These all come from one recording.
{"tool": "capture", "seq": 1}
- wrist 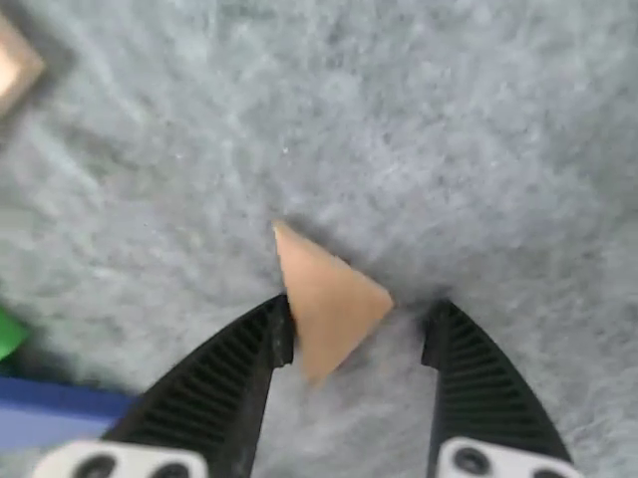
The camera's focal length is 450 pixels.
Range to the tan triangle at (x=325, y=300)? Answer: The estimated depth of the tan triangle at (x=325, y=300) from the camera is 0.114 metres.
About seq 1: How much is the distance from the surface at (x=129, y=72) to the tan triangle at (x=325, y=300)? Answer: Measured point to point, the surface at (x=129, y=72) and the tan triangle at (x=325, y=300) are 0.067 metres apart.
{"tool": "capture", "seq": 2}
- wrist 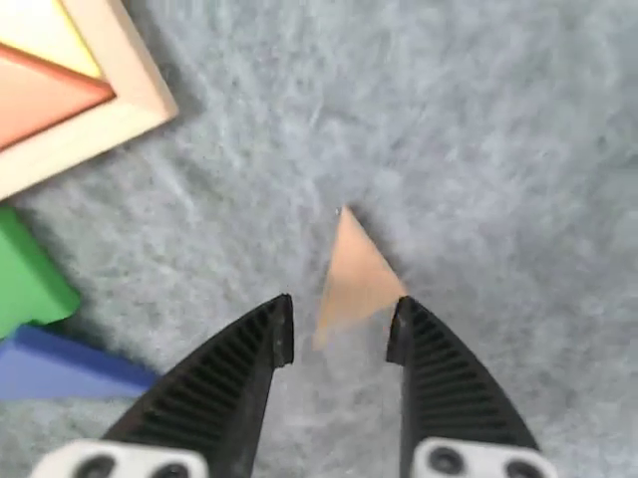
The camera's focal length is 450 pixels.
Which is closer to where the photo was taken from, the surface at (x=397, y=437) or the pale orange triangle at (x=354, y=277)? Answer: Out of the surface at (x=397, y=437) and the pale orange triangle at (x=354, y=277), closest to the camera is the pale orange triangle at (x=354, y=277).
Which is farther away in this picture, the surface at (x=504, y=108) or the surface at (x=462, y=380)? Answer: Given the surface at (x=504, y=108) and the surface at (x=462, y=380), the farther one from the lens is the surface at (x=504, y=108).
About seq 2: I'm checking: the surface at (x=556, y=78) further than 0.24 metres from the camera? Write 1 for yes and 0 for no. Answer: 0
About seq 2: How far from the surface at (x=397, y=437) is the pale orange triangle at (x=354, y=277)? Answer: The estimated distance from the surface at (x=397, y=437) to the pale orange triangle at (x=354, y=277) is 0.073 metres.
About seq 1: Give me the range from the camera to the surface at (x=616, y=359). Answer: Along the camera's viewing axis, the surface at (x=616, y=359) is 0.125 metres out.
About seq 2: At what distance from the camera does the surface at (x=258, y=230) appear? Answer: From where the picture was taken, the surface at (x=258, y=230) is about 0.135 metres away.
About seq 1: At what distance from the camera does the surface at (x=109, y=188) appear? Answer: In camera coordinates, the surface at (x=109, y=188) has a depth of 0.103 metres.
